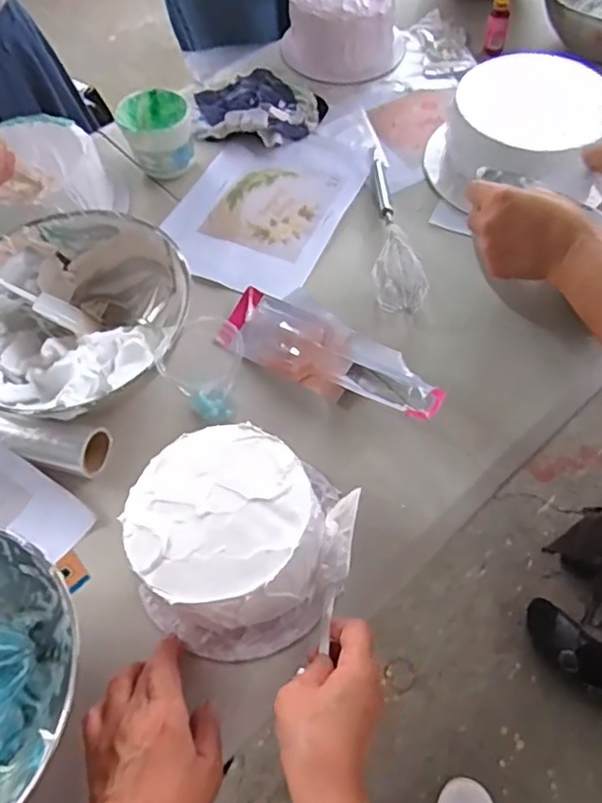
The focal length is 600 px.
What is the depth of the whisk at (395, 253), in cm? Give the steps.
Opposite edges: (378, 150), (406, 313)
True size ≈ 20.5 cm
Size in pixels = √((406 − 378)² + (313 − 150)²) = 165 px
Depth = focal length × true size / size in pixels = 600 × 20.5 / 165 = 74.5 cm
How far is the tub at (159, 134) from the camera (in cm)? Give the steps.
Opposite edges: (161, 88), (162, 180)
True size ≈ 12.4 cm
Size in pixels = √((162 − 161)² + (180 − 88)²) = 92 px
Depth = focal length × true size / size in pixels = 600 × 12.4 / 92 = 80.9 cm
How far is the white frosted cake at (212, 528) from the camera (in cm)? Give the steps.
Opposite edges: (230, 424), (230, 663)
True size ≈ 20.7 cm
Size in pixels = 663 − 424 = 239 px
Depth = focal length × true size / size in pixels = 600 × 20.7 / 239 = 52.0 cm
